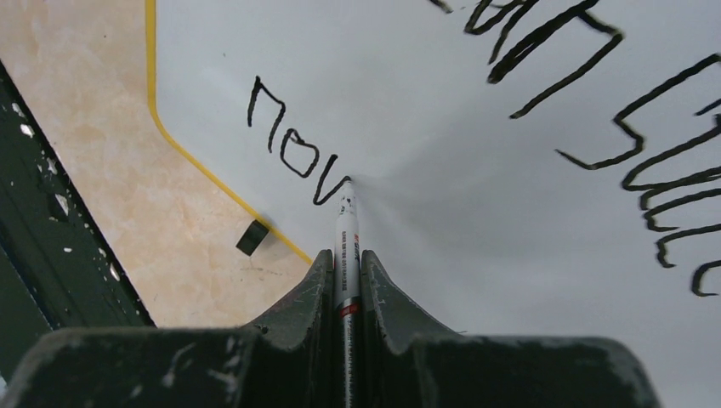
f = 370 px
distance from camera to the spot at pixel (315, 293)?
9.3 cm
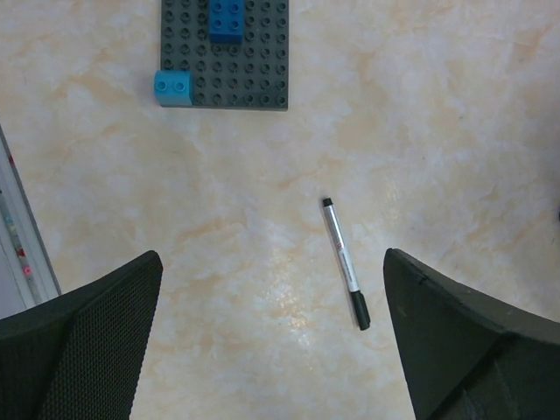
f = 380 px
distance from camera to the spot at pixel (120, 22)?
37.4 cm
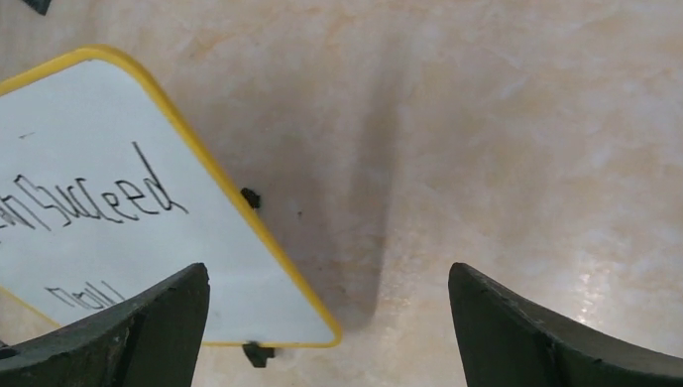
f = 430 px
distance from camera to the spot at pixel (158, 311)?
9.9 cm
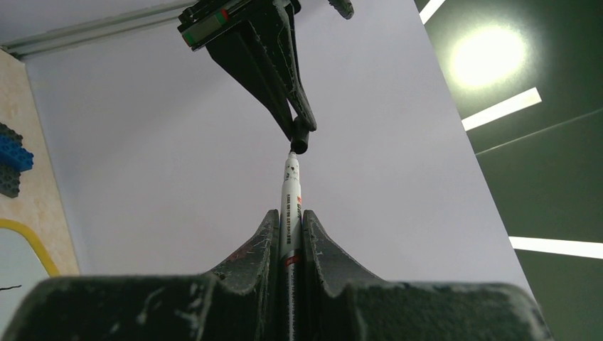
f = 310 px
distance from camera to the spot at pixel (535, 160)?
98.8 cm
